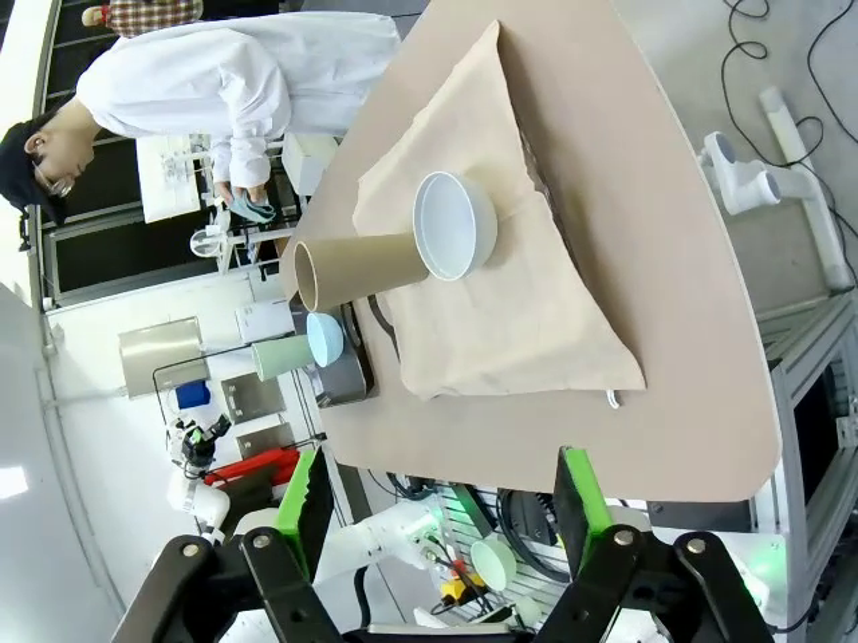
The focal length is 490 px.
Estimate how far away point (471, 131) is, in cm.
48.2
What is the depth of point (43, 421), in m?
3.169
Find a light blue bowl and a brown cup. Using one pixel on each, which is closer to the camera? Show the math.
Light blue bowl: pixel (323, 328), depth ≈ 93.1 cm
Brown cup: pixel (338, 271), depth ≈ 55.0 cm
Compare the depths: 55.0 < 93.1
Answer: brown cup
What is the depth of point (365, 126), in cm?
71.3
